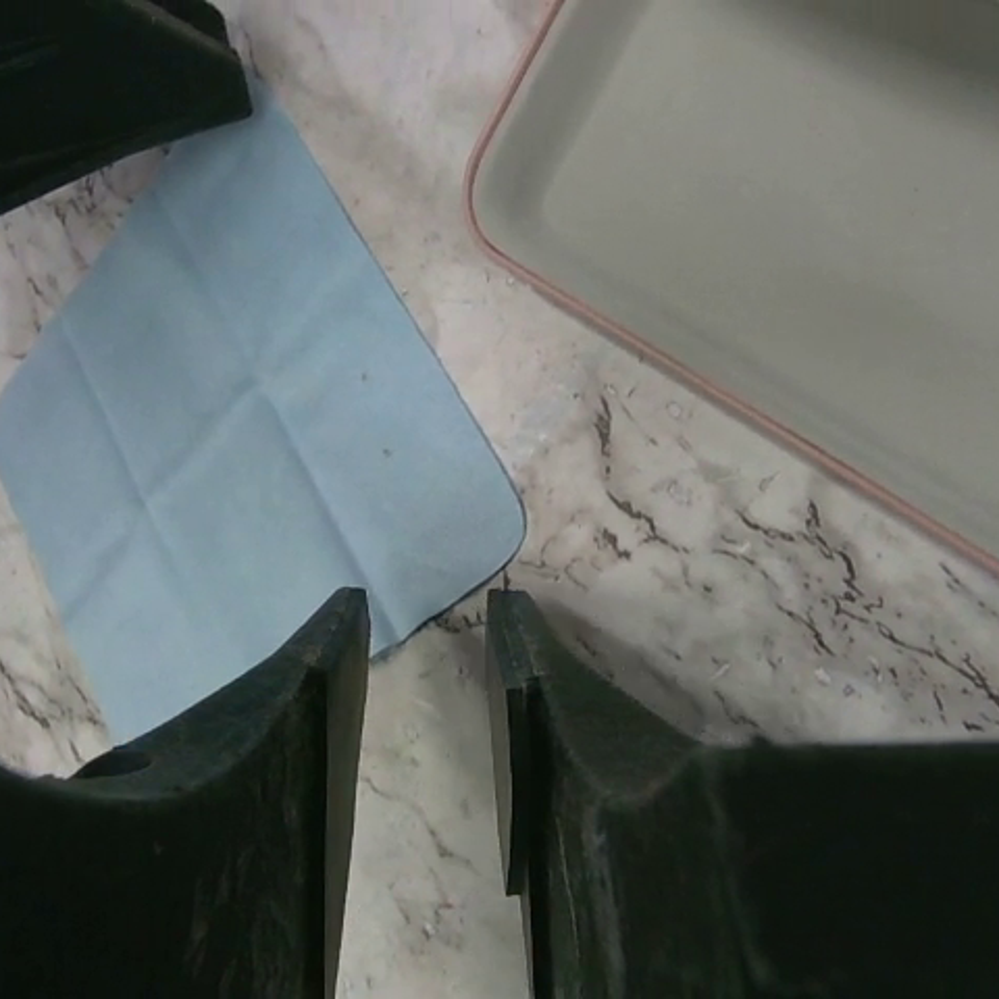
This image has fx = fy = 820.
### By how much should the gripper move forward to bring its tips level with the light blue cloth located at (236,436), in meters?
I'd say 0.056 meters.

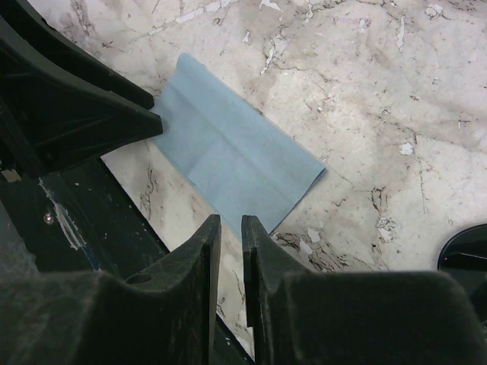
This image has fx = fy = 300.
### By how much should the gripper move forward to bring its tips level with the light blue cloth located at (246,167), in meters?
I'd say 0.051 meters.

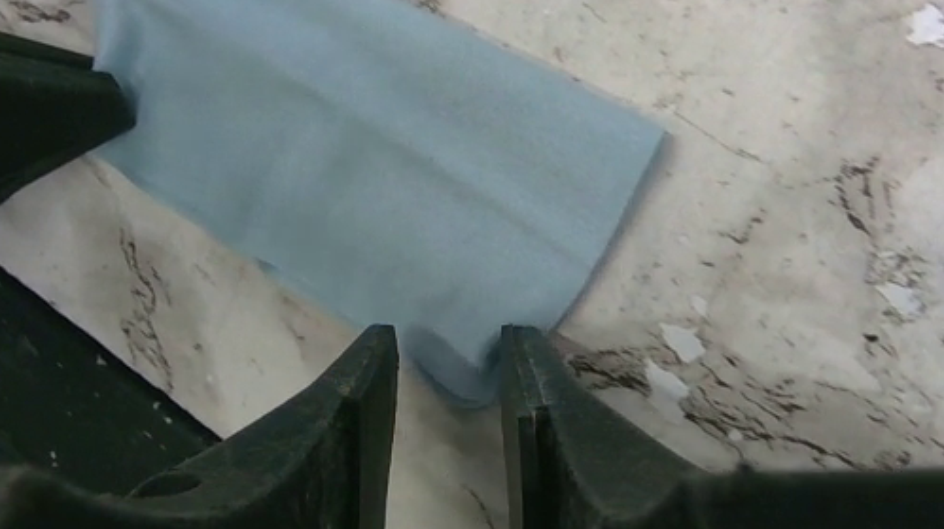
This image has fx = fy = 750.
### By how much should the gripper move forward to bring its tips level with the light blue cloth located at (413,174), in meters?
I'd say 0.029 meters.

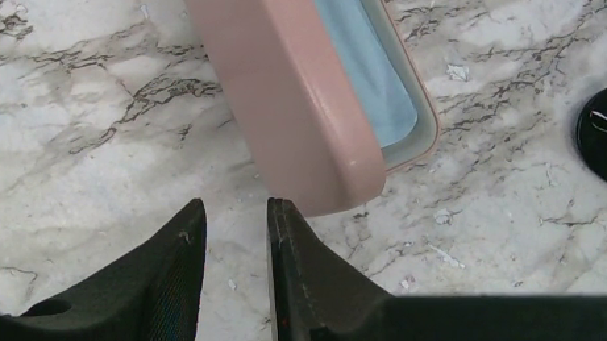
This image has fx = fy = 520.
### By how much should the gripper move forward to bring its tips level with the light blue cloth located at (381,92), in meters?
I'd say 0.086 meters.

